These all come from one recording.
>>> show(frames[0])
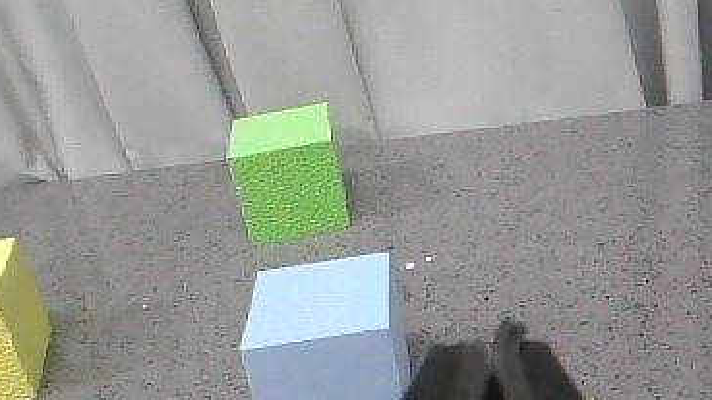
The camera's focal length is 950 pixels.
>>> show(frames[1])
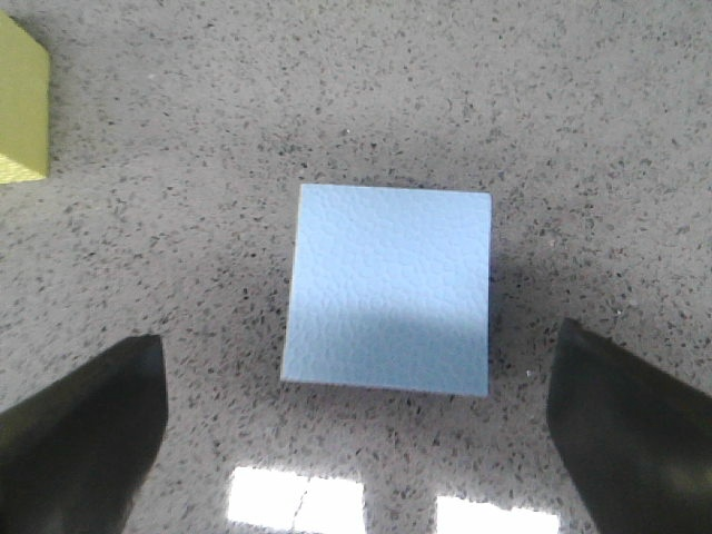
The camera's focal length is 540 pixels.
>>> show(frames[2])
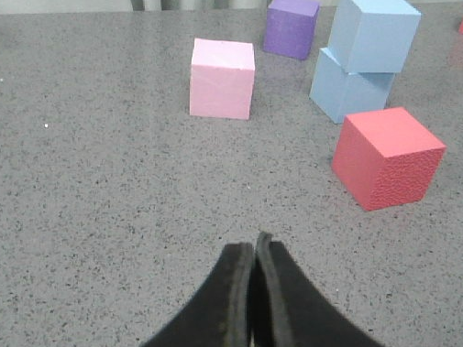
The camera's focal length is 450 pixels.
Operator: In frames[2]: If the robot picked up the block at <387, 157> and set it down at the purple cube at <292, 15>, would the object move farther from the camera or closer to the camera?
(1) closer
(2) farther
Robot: (2)
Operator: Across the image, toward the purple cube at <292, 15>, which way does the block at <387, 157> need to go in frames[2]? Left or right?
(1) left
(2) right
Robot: (1)
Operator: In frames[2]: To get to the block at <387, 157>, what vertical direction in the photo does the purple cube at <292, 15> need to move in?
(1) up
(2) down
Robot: (2)
